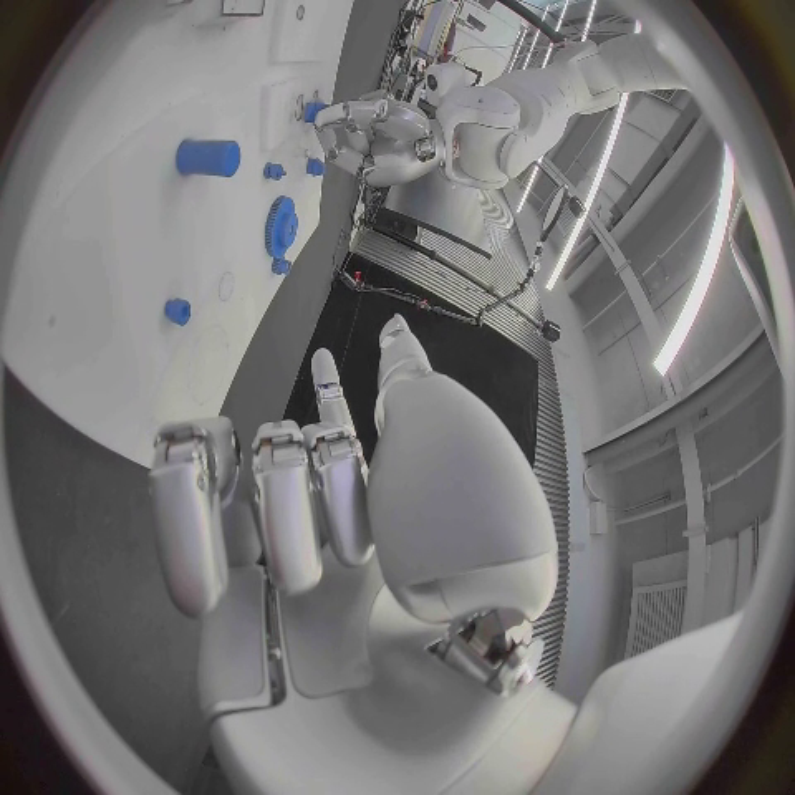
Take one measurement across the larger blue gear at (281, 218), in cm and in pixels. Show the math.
True span ≈ 6.0 cm
Edges: (281, 196), (281, 257)
Apparent span = 257 - 196 = 61 px
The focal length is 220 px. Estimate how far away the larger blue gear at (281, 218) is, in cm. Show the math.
Depth = focal length · true span / apparent span = 220 · 6.0 / 61 = 21.6 cm
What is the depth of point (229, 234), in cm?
14.3
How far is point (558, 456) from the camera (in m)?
1.405
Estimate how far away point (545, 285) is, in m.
2.251
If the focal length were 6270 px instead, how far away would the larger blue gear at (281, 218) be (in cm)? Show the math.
Depth = focal length · true span / apparent span = 6270 · 6.0 / 61 = 616.7 cm
